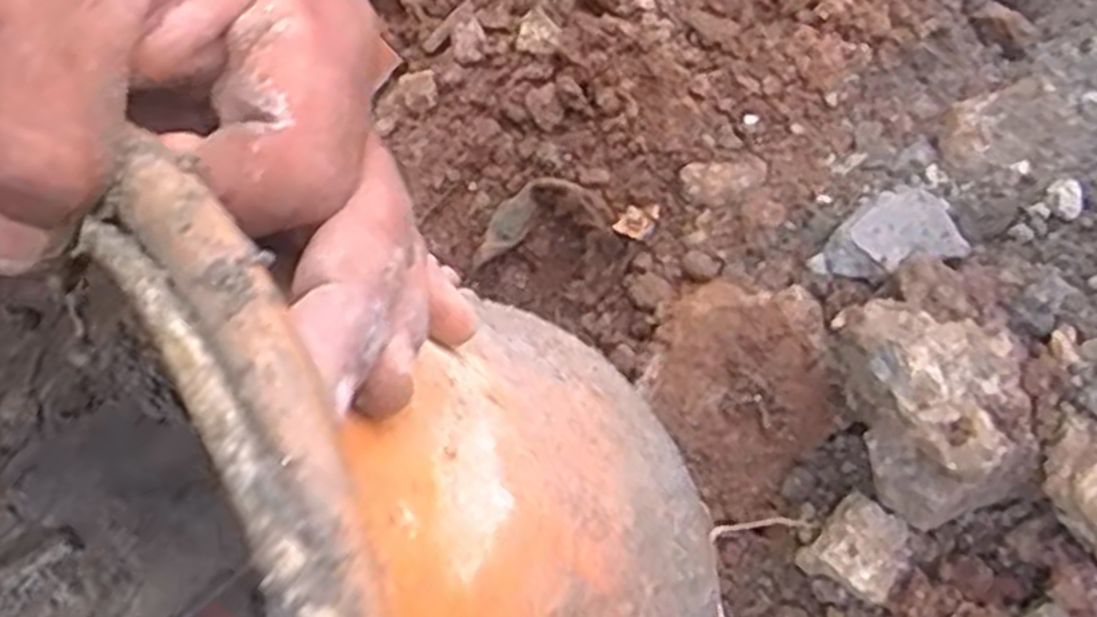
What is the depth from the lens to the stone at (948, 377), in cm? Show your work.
Edges: (910, 257), (987, 505)
True size across the view ≈ 11.6 cm
Size in the image = √((987 − 910)² + (505 − 257)²) = 260 px
Focal length ≈ 960 px
Depth = focal length × true size / size in the image = 960 × 11.6 / 260 = 42.8 cm
